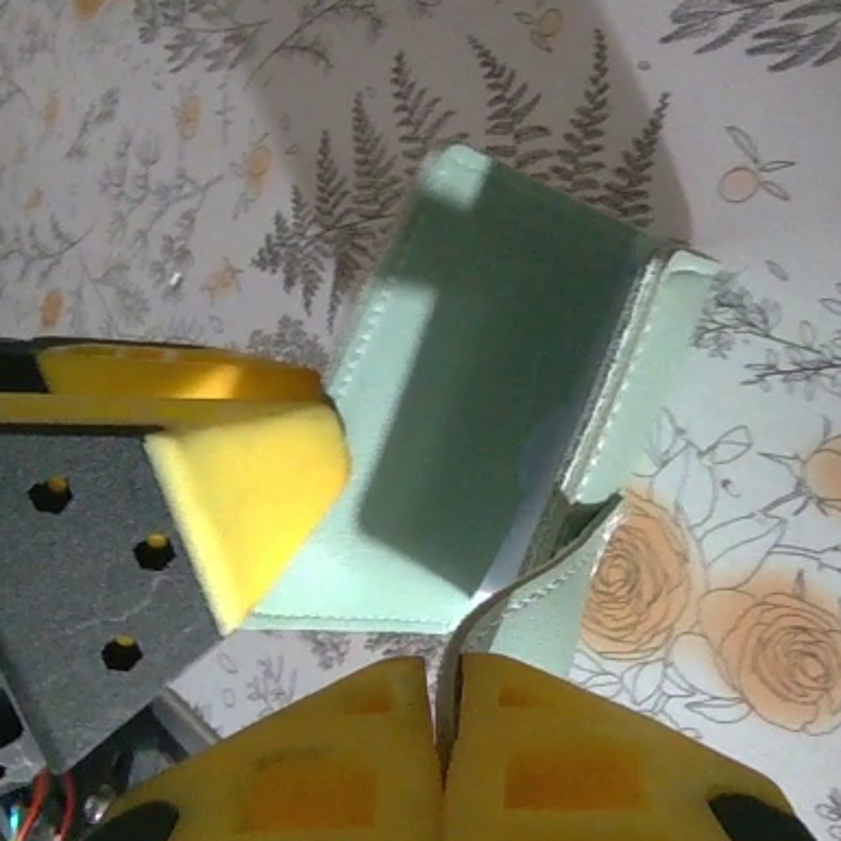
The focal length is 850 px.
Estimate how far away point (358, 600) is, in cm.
18.1
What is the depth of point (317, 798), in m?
0.07
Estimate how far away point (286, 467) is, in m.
0.14
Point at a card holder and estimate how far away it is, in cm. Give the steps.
Pixel: (519, 338)
Opposite edges: (389, 629), (575, 204)
Span in the image = sqrt((575 - 389)**2 + (629 - 204)**2) = 464 px
True span ~ 10.0 cm
Distance from the camera = focal length * true span / span in the image = 850 * 10.0 / 464 = 18.3 cm
